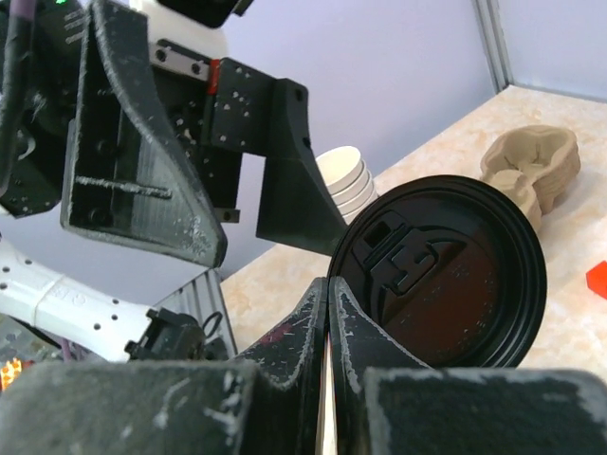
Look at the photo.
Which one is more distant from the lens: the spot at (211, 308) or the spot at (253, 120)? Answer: the spot at (211, 308)
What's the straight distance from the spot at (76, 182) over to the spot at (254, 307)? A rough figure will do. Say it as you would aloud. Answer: twenty-one inches
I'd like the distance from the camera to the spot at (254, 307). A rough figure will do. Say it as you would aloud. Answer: twenty-seven inches
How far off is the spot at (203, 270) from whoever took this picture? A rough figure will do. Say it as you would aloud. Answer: thirty-three inches
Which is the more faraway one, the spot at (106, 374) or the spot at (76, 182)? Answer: the spot at (76, 182)
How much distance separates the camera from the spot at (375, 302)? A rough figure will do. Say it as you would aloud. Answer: seven inches
